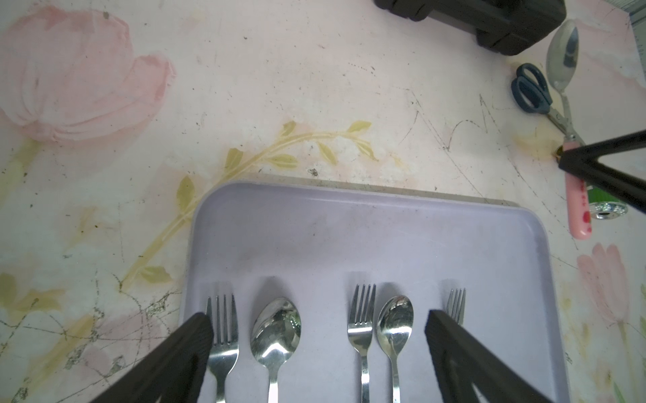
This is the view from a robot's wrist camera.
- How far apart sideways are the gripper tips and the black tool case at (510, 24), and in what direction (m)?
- Right 0.226 m
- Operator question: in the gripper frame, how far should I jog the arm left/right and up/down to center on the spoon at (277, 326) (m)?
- Left 0.031 m, down 0.066 m
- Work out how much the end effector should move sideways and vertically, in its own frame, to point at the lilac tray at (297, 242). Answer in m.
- Left 0.020 m, down 0.036 m
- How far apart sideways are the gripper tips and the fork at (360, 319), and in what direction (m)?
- Right 0.036 m
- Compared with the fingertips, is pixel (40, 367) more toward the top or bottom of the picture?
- Bottom
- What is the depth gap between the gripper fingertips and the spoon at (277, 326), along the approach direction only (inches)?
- 1.8 in
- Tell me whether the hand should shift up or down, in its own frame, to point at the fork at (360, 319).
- Down
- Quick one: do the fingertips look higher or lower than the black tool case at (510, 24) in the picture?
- Lower
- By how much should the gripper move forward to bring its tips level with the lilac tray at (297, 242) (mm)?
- 99 mm
